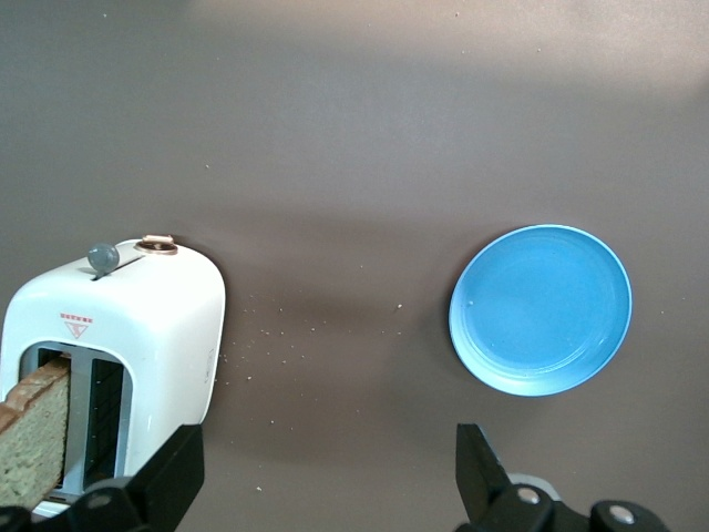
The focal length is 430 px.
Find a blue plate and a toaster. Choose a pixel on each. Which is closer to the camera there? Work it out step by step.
Blue plate: at (543, 299), depth: about 48.3 cm
Toaster: at (136, 321), depth: about 32.4 cm
Comparison: 32.4 < 48.3
Answer: toaster
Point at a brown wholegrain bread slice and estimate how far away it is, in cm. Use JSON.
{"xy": [36, 407], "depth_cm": 31.0}
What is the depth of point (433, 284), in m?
0.485
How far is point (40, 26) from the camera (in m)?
0.422
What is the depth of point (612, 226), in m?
0.470
